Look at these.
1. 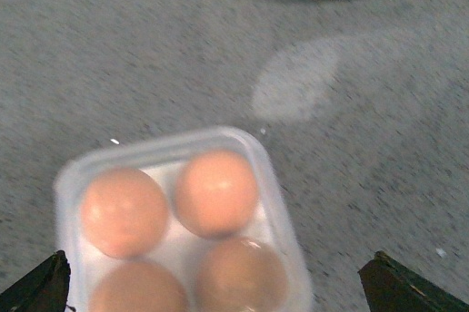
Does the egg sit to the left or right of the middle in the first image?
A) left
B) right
A
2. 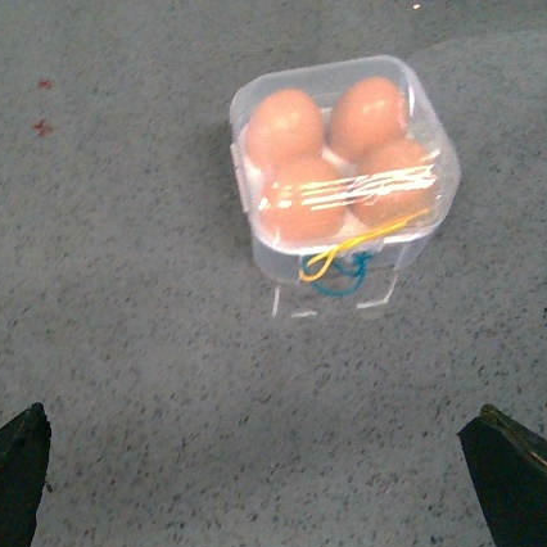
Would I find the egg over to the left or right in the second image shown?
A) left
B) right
B
